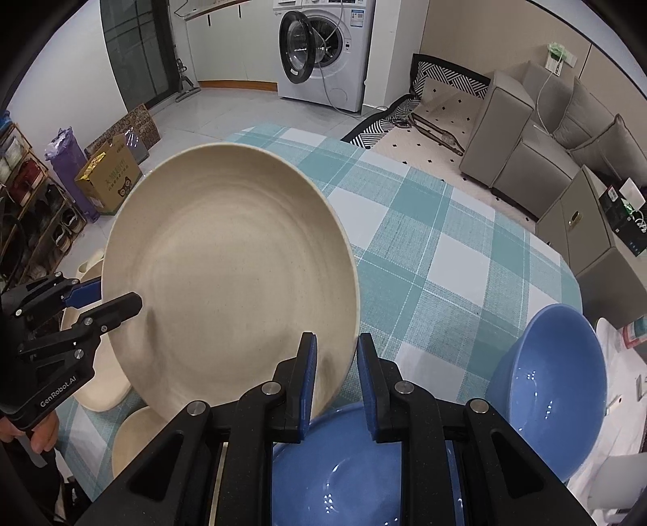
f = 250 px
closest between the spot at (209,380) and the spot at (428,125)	the spot at (209,380)
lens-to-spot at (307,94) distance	124.3 centimetres
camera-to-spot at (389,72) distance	95.7 centimetres
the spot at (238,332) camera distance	14.9 centimetres
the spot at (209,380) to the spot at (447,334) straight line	22.1 centimetres
